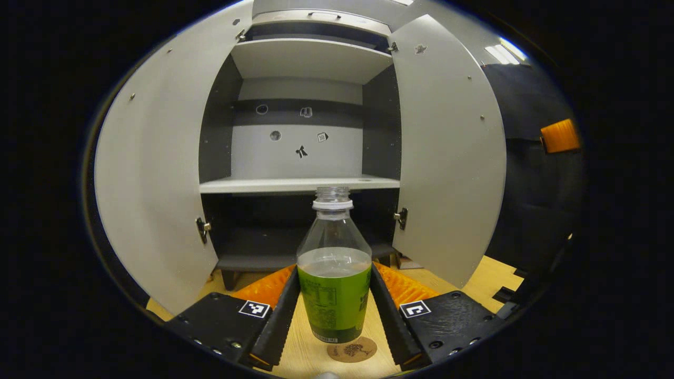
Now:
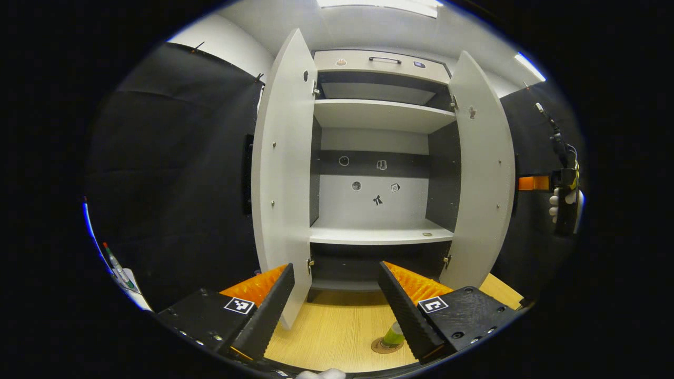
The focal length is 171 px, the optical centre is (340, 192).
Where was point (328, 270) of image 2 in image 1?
[244, 244]
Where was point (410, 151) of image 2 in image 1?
[342, 100]
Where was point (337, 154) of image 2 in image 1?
[255, 103]
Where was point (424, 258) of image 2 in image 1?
[367, 221]
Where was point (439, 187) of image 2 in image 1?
[376, 133]
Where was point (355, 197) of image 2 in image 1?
[274, 148]
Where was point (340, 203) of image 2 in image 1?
[257, 158]
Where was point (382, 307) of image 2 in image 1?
hidden
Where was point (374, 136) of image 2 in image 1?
[300, 84]
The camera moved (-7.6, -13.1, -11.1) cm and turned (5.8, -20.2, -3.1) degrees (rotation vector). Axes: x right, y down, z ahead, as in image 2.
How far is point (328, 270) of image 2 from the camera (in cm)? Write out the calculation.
In image 1: (244, 244)
Lens distortion: too large to triangulate
Depth: about 54.6 cm
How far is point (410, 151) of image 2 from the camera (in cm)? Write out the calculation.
In image 1: (342, 100)
Lens distortion: too large to triangulate
Depth: about 65.5 cm
